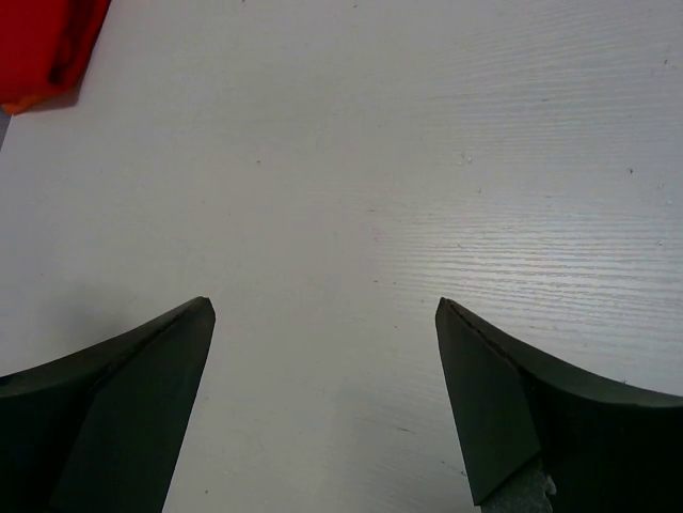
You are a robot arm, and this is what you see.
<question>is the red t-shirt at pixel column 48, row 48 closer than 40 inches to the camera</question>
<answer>Yes</answer>
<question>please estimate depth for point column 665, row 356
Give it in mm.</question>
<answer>203</answer>
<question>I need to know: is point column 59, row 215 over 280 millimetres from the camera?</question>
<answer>Yes</answer>
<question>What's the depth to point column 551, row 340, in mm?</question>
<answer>229</answer>
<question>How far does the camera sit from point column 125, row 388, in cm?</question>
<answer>8.9</answer>
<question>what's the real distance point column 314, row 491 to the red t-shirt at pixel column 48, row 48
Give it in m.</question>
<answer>0.628</answer>
